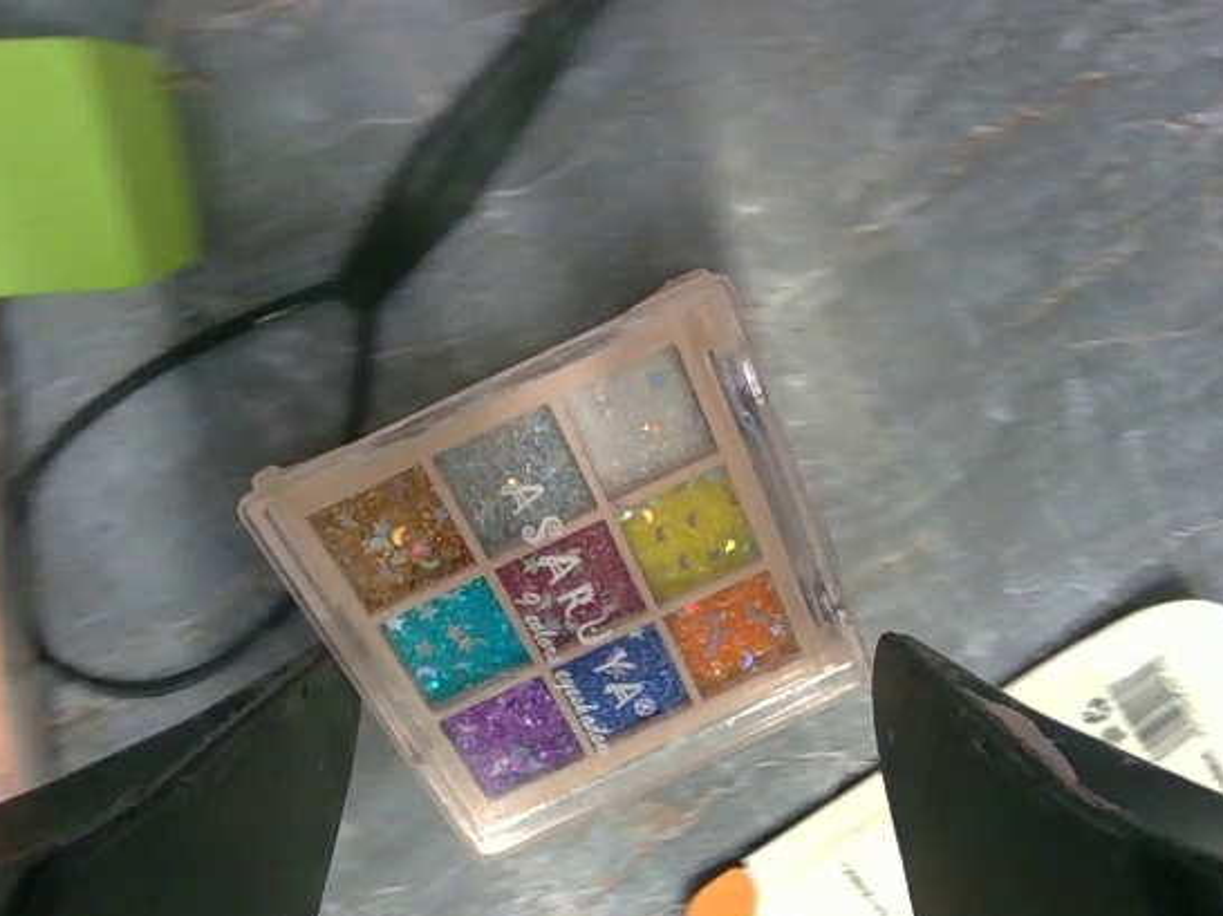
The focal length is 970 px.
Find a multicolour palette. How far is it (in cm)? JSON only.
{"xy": [552, 561], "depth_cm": 14.0}
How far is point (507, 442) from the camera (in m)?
0.13
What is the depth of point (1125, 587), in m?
0.17
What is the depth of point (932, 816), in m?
0.12
